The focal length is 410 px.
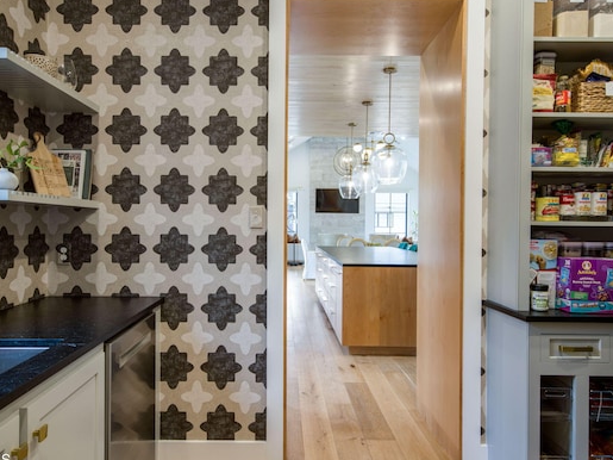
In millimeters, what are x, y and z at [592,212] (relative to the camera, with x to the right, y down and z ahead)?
(1297, -79, 1958)

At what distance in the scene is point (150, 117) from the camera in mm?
2078

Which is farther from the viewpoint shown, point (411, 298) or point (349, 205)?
point (349, 205)

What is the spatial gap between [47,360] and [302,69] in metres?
3.35

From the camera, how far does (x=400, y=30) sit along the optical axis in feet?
8.02

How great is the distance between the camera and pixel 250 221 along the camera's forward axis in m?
2.10

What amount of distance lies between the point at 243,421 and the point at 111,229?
119cm

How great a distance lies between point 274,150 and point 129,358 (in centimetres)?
116

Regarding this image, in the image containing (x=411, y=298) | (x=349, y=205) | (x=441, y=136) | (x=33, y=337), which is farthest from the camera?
(x=349, y=205)

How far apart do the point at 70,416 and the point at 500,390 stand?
1.85 m

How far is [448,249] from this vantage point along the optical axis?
2329 millimetres

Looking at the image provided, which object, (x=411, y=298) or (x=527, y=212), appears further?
(x=411, y=298)

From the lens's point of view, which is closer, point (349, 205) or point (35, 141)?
point (35, 141)

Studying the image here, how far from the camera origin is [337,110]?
213 inches

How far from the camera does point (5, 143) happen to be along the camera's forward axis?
1.74 meters

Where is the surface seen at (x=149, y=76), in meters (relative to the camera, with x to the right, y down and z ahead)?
(-0.80, -0.78, 2.07)

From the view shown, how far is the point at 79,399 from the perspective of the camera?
125cm

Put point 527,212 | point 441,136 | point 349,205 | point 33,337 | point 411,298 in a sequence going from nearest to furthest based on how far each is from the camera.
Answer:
1. point 33,337
2. point 527,212
3. point 441,136
4. point 411,298
5. point 349,205

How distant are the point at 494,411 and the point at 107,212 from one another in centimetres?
217

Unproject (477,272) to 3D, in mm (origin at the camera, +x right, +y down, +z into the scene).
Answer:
(865, 214, 2152)

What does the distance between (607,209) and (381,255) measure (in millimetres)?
2871

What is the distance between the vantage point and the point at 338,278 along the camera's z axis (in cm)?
415

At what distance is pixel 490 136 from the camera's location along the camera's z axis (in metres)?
2.14
